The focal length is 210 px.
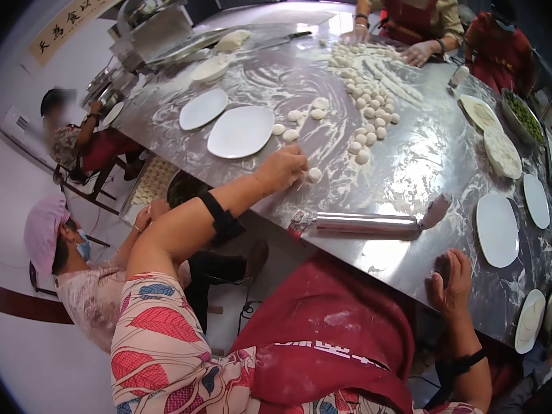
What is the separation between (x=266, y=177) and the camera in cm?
37.0

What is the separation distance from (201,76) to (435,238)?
89.4 centimetres

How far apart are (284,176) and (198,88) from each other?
620 millimetres

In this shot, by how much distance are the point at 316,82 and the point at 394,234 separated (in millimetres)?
501

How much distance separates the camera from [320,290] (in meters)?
0.406

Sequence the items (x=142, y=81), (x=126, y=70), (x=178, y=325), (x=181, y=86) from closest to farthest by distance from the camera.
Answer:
(x=178, y=325), (x=181, y=86), (x=142, y=81), (x=126, y=70)

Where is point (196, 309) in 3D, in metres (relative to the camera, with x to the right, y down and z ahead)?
(-0.290, 0.369, 0.664)

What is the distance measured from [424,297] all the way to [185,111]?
84.0 centimetres

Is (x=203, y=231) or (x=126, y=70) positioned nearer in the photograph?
(x=203, y=231)

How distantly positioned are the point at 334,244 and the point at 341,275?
7.7 centimetres

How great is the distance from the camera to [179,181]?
865mm

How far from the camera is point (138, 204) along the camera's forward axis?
3.034ft

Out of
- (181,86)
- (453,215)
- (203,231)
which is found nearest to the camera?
(203,231)

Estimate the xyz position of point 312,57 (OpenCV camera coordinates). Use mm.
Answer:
(133, -555, 634)

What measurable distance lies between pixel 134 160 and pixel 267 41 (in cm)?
119.7

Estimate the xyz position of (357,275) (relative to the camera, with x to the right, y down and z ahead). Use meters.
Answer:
(0.172, 0.144, 0.404)

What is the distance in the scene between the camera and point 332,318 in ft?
1.106

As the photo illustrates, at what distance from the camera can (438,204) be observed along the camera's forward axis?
280mm

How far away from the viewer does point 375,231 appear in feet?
1.208

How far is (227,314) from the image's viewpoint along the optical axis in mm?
939

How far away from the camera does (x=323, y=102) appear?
0.527 meters

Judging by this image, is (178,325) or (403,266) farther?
(403,266)
